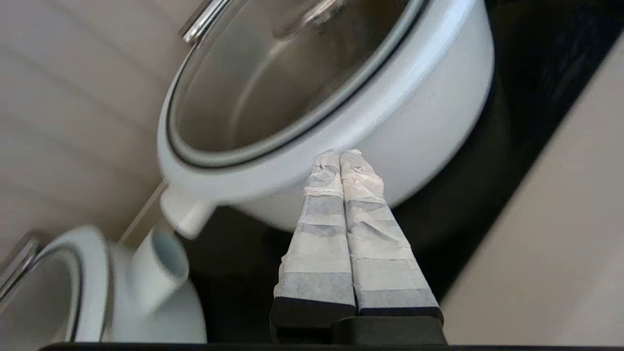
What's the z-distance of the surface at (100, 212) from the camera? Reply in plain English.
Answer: The surface at (100, 212) has a depth from the camera of 48.1 cm.
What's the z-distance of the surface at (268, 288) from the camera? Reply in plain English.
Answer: The surface at (268, 288) has a depth from the camera of 31.7 cm.
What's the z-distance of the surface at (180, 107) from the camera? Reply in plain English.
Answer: The surface at (180, 107) has a depth from the camera of 35.8 cm.
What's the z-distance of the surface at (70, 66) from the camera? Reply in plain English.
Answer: The surface at (70, 66) has a depth from the camera of 39.2 cm.
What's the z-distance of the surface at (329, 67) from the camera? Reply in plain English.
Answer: The surface at (329, 67) has a depth from the camera of 38.3 cm.
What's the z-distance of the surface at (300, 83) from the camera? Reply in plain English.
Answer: The surface at (300, 83) has a depth from the camera of 40.4 cm.
